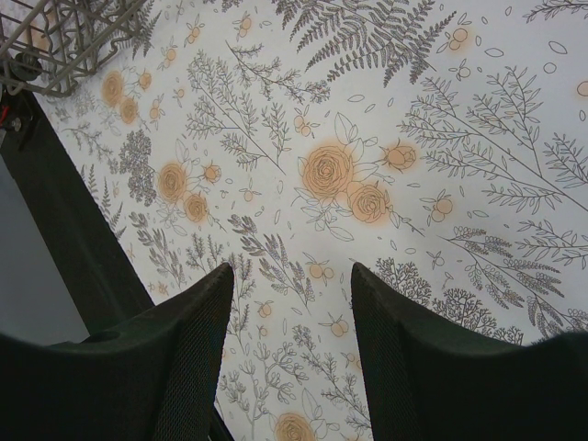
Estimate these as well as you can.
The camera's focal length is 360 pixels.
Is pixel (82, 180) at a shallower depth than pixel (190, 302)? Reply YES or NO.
NO
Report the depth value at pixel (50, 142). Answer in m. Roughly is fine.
0.48 metres.
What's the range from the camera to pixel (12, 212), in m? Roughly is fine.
It's roughly 0.54 metres from the lens.
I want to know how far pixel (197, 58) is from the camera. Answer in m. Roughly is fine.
0.34 metres from the camera.
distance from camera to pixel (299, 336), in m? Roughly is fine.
Depth: 0.29 metres.
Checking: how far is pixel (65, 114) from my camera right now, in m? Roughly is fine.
Around 0.46 metres.
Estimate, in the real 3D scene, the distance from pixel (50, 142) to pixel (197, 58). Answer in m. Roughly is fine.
About 0.28 metres, straight-line.
